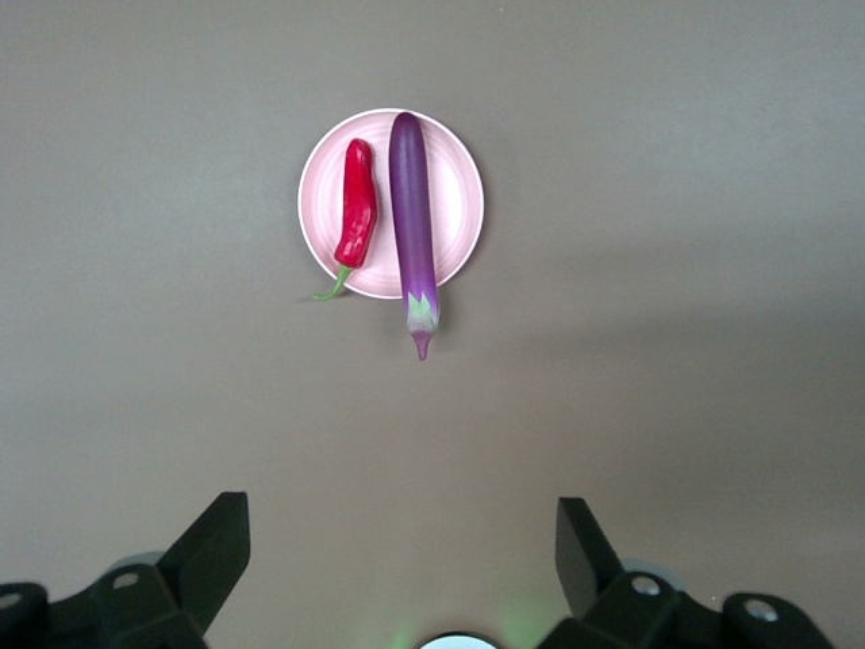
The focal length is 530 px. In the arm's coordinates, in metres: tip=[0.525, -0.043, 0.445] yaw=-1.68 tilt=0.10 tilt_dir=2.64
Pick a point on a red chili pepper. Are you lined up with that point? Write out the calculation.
Red chili pepper: at (358, 185)
Where the gripper would land: (442, 316)
Gap right in the image ≈ -0.082 m
Gap up in the image ≈ 0.144 m
Image right, in the arm's axes = (cos(yaw), sin(yaw)) = (cos(-1.68), sin(-1.68)) = (-0.109, -0.994)
Image up, in the arm's axes = (-sin(yaw), cos(yaw)) = (0.994, -0.109)
Move = gap right * image right + gap up * image up = -0.082 * (-0.109, -0.994) + 0.144 * (0.994, -0.109) = (0.152, 0.066) m
Goal = tip + move = (0.525, -0.043) + (0.152, 0.066) = (0.677, 0.023) m
Distance to move = sqrt(0.152^2 + 0.066^2) = 0.166 m
Lined up (within 0.02 m)? 0.166 >= 0.02, so no
